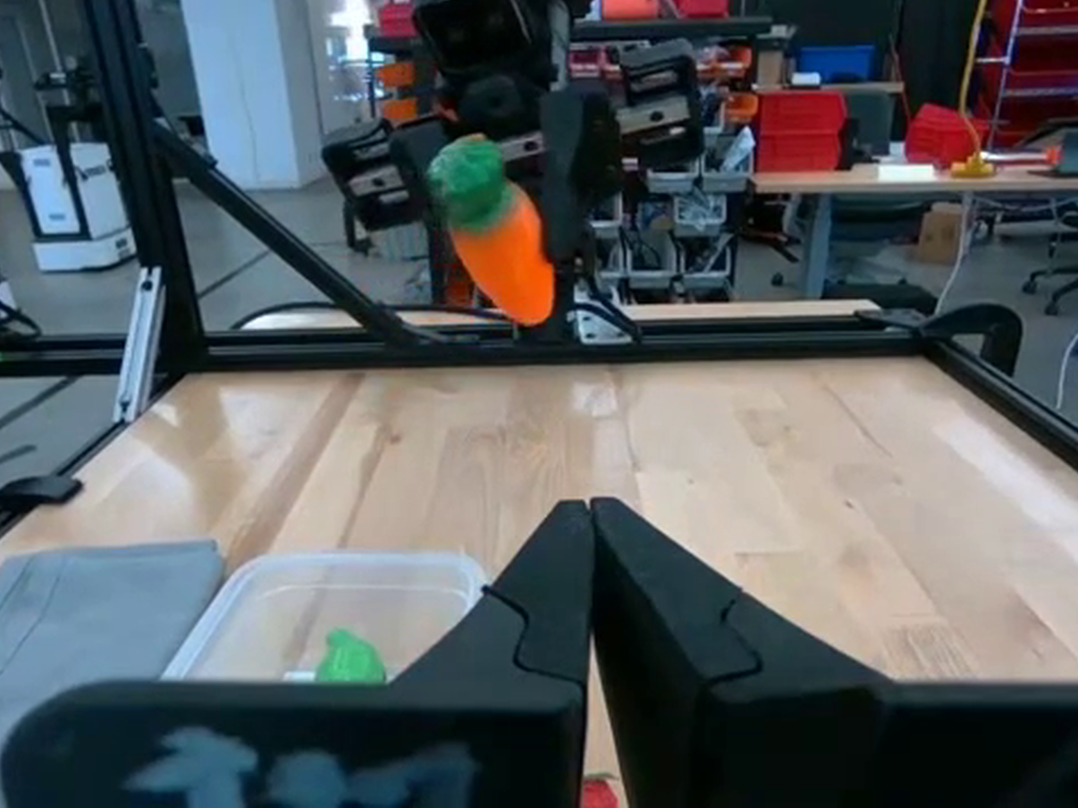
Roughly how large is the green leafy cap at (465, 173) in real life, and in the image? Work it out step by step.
Real size ≈ 3.3 cm
Opposite edges: (455, 142), (484, 228)
Size in pixels = √((484 - 455)² + (228 - 142)²) = 91 px
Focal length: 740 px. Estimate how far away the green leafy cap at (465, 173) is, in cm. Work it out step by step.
Distance = focal length · real size / size in pixels = 740 · 3.3 / 91 = 26.8 cm
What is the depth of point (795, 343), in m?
0.69
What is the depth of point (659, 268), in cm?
226.3
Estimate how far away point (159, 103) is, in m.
0.65
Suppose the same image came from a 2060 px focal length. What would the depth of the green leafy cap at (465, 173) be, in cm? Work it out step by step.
Distance = focal length · real size / size in pixels = 2060 · 3.3 / 91 = 74.7 cm
